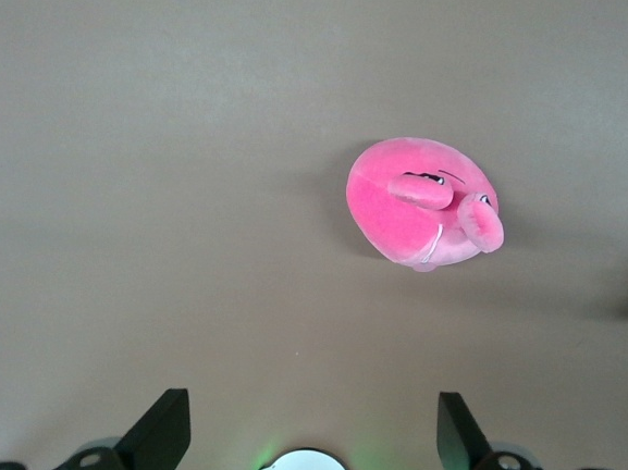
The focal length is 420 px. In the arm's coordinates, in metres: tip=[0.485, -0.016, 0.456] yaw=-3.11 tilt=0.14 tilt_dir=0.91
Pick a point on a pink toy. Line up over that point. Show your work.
Pink toy: pixel (422, 205)
Where the gripper would land: (362, 240)
Error right in the image ≈ 0.067 m
Error up in the image ≈ 0.062 m
Image right, in the arm's axes = (cos(yaw), sin(yaw)) = (cos(-3.11), sin(-3.11)) = (-1.000, -0.032)
Image up, in the arm's axes = (-sin(yaw), cos(yaw)) = (0.032, -1.000)
Move = error right · image right + error up · image up = 0.067 · (-1.000, -0.032) + 0.062 · (0.032, -1.000) = (-0.065, -0.064) m
Target = tip + move = (0.485, -0.016) + (-0.065, -0.064) = (0.420, -0.080) m
Distance to move = √((-0.065)² + (-0.064)²) = 0.091 m
Lined up to begin with (within 0.02 m)? 0.091 ≥ 0.02, so no
